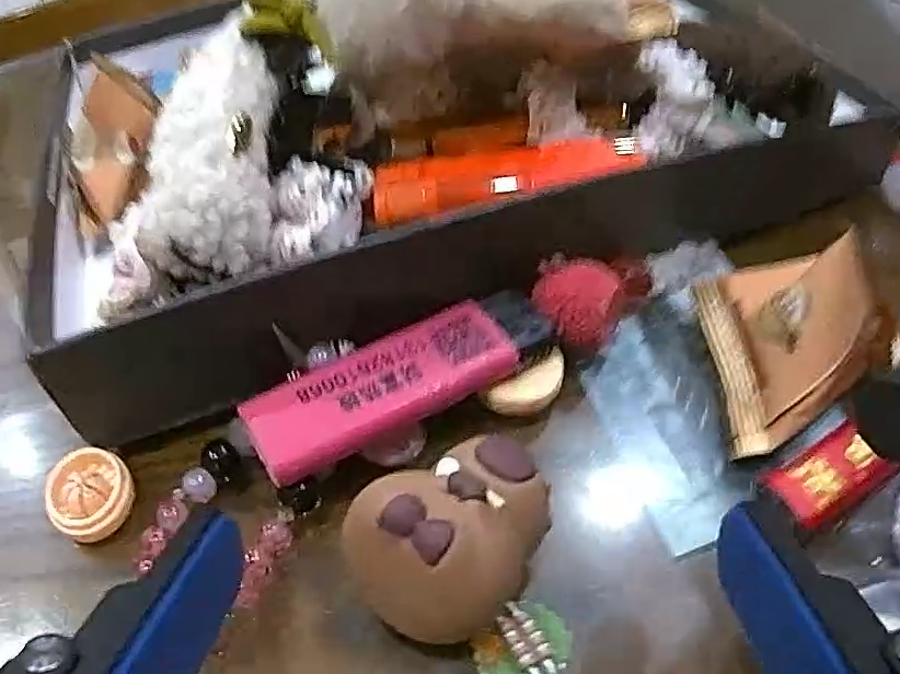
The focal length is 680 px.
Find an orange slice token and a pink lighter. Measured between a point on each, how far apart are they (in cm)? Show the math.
Orange slice token: pixel (91, 495), depth: about 14.0 cm
Pink lighter: pixel (381, 391), depth: about 15.1 cm
Difference in the image plane: about 7.6 cm
Depth difference = 15.1 - 14.0 = 1.1 cm
Total distance = sqrt(difference in the image plane^2 + depth difference^2) = sqrt(7.6^2 + 1.1^2) = 7.7 cm
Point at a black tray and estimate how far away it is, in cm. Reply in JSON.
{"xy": [390, 293], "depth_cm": 16.5}
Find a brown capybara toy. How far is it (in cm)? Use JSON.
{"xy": [452, 527], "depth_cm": 11.3}
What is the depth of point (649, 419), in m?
0.174
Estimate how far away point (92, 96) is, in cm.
18.9
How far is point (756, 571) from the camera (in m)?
0.096
